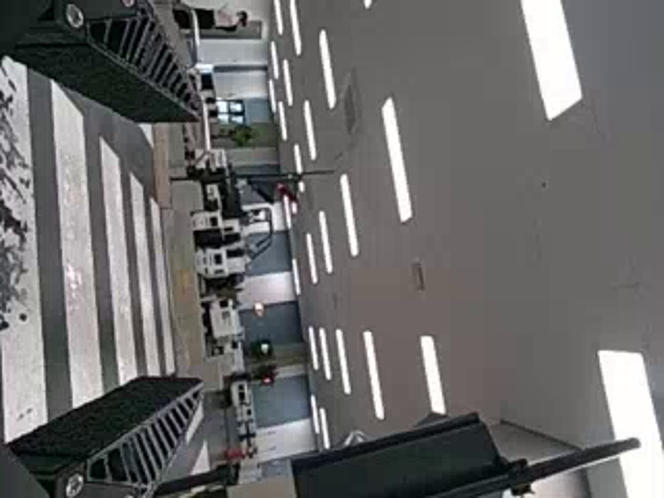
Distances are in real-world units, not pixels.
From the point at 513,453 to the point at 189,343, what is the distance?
17.838 ft

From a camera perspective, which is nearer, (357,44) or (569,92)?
(569,92)

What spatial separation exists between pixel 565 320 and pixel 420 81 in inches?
95.73

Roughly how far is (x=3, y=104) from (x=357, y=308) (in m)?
5.467

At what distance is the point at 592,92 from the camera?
6.347 ft

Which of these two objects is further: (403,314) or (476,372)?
(403,314)

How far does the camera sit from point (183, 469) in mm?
5847

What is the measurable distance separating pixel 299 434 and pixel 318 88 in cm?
1046.5

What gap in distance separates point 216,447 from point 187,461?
12.592 ft

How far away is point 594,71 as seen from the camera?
190.3 cm

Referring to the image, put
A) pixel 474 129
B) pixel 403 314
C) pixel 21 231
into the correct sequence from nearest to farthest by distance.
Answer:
pixel 21 231 → pixel 474 129 → pixel 403 314

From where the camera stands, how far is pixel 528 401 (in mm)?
2731

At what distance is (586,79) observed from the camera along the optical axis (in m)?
1.964

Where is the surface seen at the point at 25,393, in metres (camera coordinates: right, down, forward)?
(-1.473, 0.698, 2.292)

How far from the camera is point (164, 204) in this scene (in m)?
6.439

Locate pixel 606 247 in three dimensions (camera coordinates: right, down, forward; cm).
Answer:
(125.8, -0.5, 195.9)

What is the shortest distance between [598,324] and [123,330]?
3645 mm

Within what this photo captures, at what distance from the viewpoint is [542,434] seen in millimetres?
2621

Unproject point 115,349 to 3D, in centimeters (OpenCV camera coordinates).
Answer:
(-172.2, 80.4, 373.8)

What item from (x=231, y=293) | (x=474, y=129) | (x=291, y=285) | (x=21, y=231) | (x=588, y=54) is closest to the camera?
(x=588, y=54)

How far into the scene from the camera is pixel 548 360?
8.131ft

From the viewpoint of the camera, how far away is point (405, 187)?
445.4 cm

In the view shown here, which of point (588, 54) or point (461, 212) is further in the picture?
point (461, 212)
